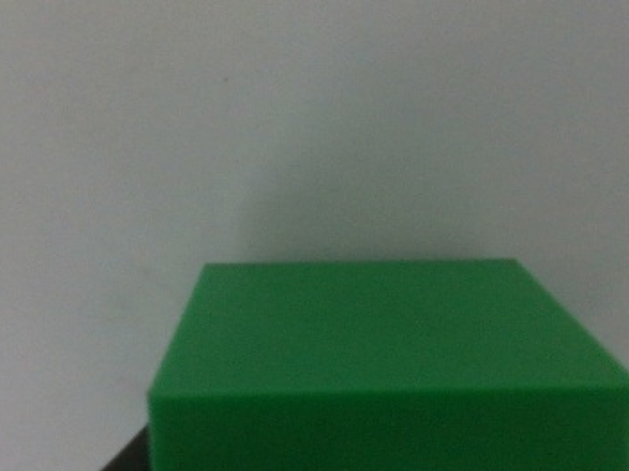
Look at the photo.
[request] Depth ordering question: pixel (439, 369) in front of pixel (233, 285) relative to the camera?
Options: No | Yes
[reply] Yes
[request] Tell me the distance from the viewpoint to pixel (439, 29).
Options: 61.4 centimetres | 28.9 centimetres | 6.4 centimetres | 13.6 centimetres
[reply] 13.6 centimetres
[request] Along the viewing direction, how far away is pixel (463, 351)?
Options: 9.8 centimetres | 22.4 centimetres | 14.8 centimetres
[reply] 9.8 centimetres
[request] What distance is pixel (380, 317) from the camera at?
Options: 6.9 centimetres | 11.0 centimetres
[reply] 11.0 centimetres
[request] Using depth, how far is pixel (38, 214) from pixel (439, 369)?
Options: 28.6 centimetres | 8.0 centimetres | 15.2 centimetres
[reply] 8.0 centimetres
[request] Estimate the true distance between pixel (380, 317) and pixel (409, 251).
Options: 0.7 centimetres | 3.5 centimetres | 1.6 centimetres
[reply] 3.5 centimetres
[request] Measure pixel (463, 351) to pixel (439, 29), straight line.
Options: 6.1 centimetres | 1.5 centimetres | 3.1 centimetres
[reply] 6.1 centimetres
